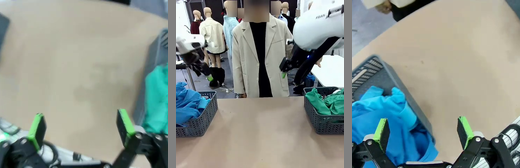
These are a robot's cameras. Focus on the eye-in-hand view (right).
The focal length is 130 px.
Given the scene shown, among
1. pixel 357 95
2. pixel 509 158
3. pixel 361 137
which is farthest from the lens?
pixel 357 95

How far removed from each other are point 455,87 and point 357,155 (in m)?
0.387

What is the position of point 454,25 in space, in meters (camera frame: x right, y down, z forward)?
(0.071, -0.218, 0.438)

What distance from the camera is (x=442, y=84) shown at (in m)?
0.438

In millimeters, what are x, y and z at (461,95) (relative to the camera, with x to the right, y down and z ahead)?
(88, 41, 440)

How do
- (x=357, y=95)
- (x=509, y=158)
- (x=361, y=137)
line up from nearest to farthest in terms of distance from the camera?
(x=509, y=158)
(x=361, y=137)
(x=357, y=95)

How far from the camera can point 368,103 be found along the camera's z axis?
28.3cm

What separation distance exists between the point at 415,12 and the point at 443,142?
50.3 centimetres

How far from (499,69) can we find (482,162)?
21.22 inches

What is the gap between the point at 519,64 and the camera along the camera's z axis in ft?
1.474

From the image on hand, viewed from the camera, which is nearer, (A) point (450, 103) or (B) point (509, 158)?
(B) point (509, 158)

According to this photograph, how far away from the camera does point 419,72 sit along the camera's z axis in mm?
436

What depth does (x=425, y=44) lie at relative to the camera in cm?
43.6

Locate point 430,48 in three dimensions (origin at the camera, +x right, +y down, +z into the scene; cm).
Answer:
(-1.9, -12.7, 43.6)

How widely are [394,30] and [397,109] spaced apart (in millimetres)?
309

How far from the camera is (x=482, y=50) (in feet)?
1.451

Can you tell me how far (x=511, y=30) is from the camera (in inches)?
17.64

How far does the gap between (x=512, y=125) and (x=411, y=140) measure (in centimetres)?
59.4

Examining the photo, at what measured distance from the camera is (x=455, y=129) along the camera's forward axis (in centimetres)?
44.0

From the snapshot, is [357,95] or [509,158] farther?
[357,95]

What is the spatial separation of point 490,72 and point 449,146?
315 millimetres

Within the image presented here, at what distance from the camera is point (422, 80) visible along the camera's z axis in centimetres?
43.6
